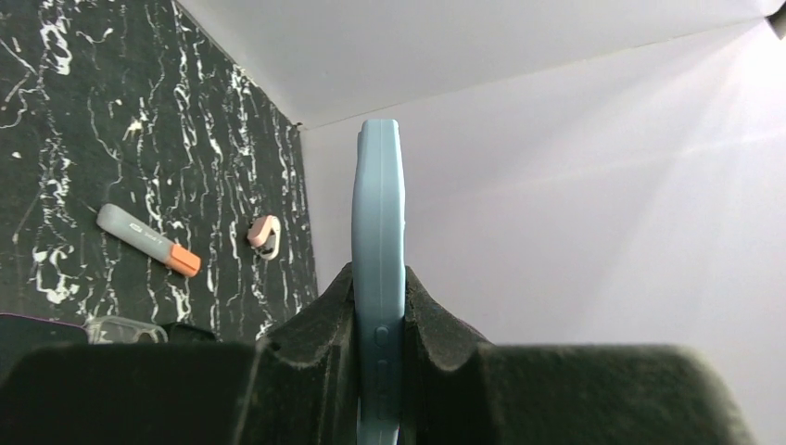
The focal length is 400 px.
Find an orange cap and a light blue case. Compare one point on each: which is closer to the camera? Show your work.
Orange cap: at (183, 261), depth: about 40.6 cm
Light blue case: at (377, 197), depth: about 9.7 cm
Comparison: 9.7 < 40.6
Closer to the camera: light blue case
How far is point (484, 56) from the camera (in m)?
0.761
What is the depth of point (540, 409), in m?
0.031
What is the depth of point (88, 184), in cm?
33.4
